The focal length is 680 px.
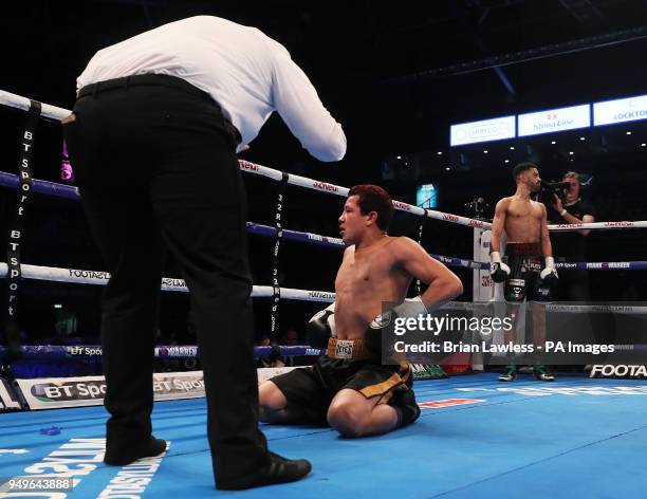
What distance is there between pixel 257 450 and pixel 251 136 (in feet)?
2.46

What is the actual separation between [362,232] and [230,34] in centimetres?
123

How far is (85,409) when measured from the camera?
9.04ft

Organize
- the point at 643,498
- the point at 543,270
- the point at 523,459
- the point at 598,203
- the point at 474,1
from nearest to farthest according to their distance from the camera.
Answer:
the point at 643,498, the point at 523,459, the point at 543,270, the point at 474,1, the point at 598,203

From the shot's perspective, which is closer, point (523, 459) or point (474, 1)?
point (523, 459)

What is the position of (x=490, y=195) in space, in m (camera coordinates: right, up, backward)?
(4.07, 1.33, -16.64)

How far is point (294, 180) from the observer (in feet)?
12.4

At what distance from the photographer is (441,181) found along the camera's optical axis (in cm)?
1750

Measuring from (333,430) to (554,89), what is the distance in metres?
14.0

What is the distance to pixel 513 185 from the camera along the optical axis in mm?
16016

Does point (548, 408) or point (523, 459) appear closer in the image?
point (523, 459)

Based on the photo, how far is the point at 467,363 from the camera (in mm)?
5652

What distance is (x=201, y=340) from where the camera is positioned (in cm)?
142

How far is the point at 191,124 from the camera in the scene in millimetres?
1435

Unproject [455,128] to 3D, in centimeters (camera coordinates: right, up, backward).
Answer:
(309, 284, -1599)

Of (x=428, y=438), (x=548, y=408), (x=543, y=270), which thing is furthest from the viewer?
(x=543, y=270)

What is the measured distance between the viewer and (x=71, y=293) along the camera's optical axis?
14500 millimetres

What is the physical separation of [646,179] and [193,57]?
15458 mm

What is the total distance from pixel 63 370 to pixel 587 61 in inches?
485

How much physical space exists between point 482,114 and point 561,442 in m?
14.7

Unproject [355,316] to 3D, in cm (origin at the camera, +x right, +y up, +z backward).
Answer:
(12, -25, -254)

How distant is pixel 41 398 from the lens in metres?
2.71

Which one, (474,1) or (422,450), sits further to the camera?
(474,1)
